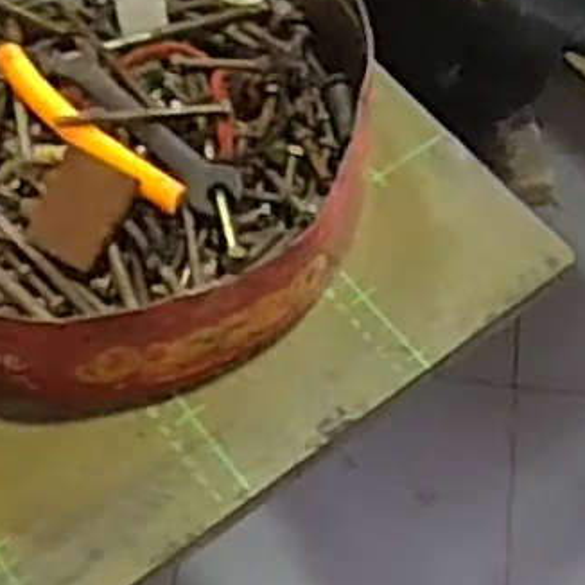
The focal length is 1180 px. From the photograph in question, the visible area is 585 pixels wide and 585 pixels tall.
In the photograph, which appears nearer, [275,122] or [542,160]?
[275,122]

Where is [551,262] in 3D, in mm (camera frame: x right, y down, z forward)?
(127, -15, 573)

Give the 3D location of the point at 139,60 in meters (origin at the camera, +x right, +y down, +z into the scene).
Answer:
(-0.078, -0.118, 0.600)

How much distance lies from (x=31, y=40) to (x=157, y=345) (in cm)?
20.9

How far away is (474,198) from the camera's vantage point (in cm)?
59.2

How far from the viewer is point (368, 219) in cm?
59.2

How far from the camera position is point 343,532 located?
4.661 ft

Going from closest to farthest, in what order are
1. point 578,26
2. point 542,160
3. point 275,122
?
1. point 275,122
2. point 578,26
3. point 542,160

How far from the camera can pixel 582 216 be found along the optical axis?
65.58 inches

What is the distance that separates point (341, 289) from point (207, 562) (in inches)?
35.74

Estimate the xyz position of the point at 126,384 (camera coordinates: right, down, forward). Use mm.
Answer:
(-73, 41, 524)

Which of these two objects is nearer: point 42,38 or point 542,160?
point 42,38

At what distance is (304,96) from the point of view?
0.597 metres

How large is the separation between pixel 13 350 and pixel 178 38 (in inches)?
7.88

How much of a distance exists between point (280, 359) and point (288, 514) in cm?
91.0

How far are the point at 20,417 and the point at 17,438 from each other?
0.016 meters

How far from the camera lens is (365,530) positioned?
4.654ft

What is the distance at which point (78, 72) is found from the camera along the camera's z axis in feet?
1.930

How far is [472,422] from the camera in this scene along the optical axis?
1.418 m

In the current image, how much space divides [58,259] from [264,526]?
0.928 m

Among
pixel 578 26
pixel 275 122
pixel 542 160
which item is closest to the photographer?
pixel 275 122

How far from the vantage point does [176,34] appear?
2.016 feet
